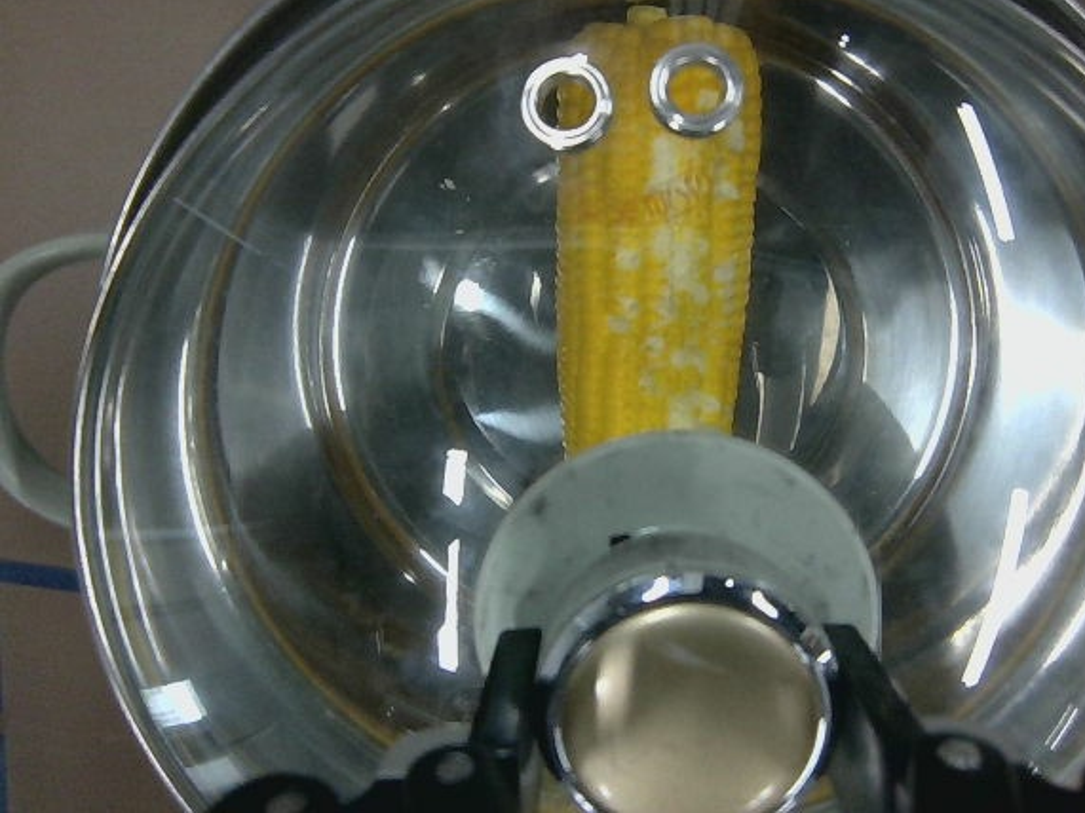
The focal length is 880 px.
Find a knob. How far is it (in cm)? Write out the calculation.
Position in the image: (685, 717)
Edges: (553, 704), (829, 704)
Span in pixels = 829 − 553 = 276 px
True span ≈ 3.8 cm
Distance = focal length × true span / span in pixels = 880 × 3.8 / 276 = 12.1 cm
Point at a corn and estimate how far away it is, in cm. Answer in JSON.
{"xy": [654, 282], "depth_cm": 21.7}
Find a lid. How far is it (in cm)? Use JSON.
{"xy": [989, 282], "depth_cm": 23.8}
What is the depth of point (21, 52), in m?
0.289
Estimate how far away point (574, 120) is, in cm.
21.4
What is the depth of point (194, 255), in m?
0.177
